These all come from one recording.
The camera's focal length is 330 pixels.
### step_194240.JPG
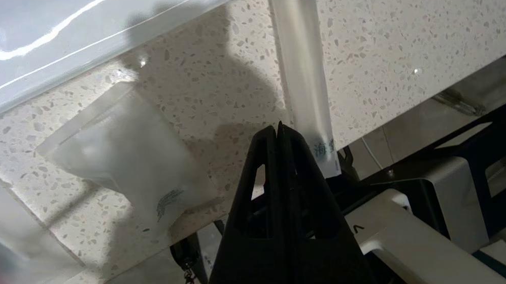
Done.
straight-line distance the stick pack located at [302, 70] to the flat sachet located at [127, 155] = 12.1cm
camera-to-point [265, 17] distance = 21.2cm
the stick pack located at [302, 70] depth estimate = 21.7cm
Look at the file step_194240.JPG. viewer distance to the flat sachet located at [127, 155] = 19.0cm
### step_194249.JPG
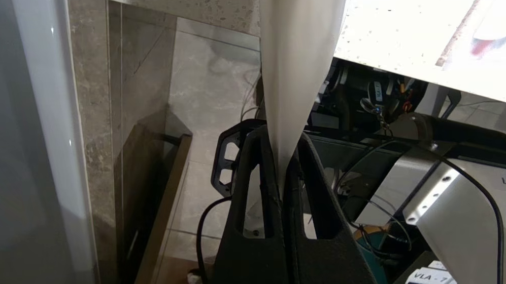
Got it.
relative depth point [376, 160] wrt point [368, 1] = 18.5cm
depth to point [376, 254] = 57.8cm
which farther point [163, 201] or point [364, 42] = point [163, 201]
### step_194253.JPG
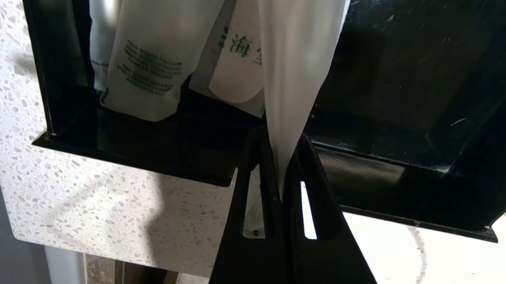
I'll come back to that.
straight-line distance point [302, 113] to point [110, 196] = 16.5cm
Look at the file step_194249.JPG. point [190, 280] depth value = 190.6cm
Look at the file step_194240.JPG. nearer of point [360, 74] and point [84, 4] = point [84, 4]
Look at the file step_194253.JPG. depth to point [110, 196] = 22.4cm
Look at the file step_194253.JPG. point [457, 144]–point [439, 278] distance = 13.6cm
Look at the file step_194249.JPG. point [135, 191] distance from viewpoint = 99.1cm
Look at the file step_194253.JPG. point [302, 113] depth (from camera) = 11.4cm
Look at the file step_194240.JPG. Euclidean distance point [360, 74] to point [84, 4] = 18.2cm
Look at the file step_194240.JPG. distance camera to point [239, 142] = 22.6cm
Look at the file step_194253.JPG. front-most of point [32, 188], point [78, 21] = point [78, 21]
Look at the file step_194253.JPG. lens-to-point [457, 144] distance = 17.3cm
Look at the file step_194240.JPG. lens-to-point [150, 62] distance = 19.8cm
